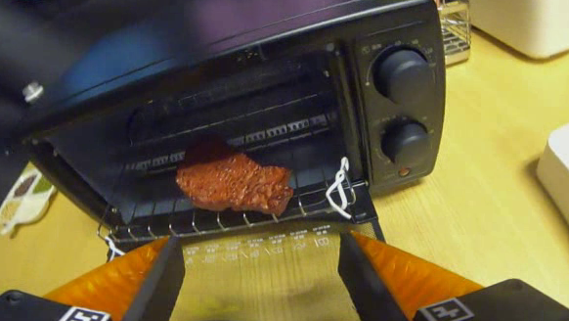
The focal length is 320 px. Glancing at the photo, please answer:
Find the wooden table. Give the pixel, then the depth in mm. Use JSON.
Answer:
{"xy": [501, 177], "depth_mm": 248}

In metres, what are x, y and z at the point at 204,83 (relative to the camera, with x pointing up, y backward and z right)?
(0.051, -0.177, -0.046)

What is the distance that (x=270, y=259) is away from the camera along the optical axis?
0.871 feet

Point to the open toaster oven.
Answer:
(246,89)

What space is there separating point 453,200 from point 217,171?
0.663 feet

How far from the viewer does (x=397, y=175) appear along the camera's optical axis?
0.24 metres

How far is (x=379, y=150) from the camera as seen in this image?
220 millimetres

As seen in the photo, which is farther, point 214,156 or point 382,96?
point 214,156

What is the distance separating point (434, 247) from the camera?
230 millimetres

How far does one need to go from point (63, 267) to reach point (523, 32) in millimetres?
705

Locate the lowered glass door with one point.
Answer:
(246, 295)

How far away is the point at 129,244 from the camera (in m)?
0.27

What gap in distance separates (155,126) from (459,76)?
0.40 m

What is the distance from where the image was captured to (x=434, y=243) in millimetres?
232

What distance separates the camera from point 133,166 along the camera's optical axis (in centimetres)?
32.6

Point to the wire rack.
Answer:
(227, 220)

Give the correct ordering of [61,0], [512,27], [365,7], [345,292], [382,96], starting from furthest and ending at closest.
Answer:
[61,0]
[512,27]
[345,292]
[382,96]
[365,7]

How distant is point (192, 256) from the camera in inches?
11.41

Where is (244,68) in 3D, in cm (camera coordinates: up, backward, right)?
(5.8, -17.0, -2.2)

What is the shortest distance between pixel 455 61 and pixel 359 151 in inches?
11.47

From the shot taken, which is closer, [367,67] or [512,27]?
[367,67]
